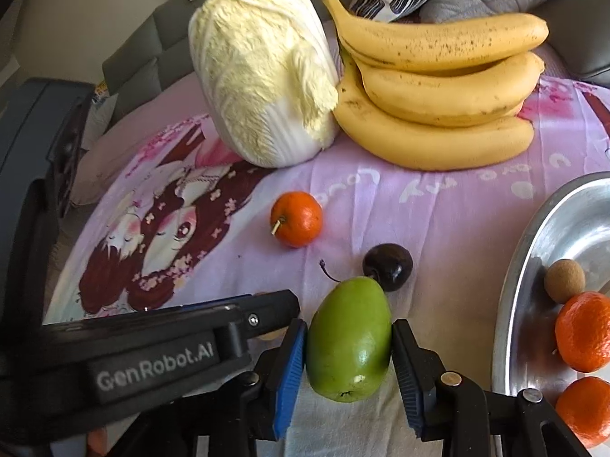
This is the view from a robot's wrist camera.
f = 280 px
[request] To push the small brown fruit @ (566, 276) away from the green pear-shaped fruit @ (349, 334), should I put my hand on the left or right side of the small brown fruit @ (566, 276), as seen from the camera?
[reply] left
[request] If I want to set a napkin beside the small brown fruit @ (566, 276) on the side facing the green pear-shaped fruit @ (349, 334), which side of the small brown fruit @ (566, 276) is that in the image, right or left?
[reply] left
